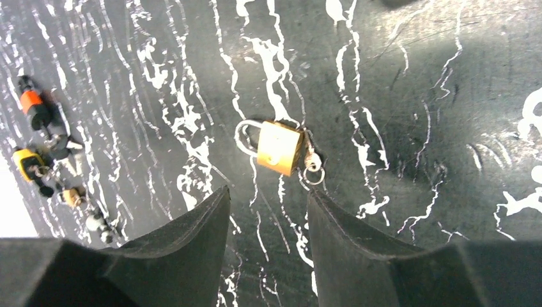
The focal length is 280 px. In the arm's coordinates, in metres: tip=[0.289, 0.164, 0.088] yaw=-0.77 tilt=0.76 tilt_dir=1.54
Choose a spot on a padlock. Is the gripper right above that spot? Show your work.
Padlock: at (277, 155)
Going straight down, the gripper lands at: (312, 152)
Offset right in the image ≈ -0.025 m
Offset up in the image ≈ -0.003 m
Image right, in the arm's axes = (cos(yaw), sin(yaw)) = (cos(-0.77), sin(-0.77)) = (0.718, -0.696)
Image up, in the arm's axes = (-sin(yaw), cos(yaw)) = (0.696, 0.718)
Move = offset right × image right + offset up × image up = -0.025 × (0.718, -0.696) + (-0.003) × (0.696, 0.718) = (-0.020, 0.015) m
Goal = tip + move = (0.289, 0.164) + (-0.020, 0.015) = (0.269, 0.179) m
Distance to move = √((-0.020)² + 0.015²) = 0.025 m
Lined up (within 0.02 m)? 0.025 ≥ 0.02, so no
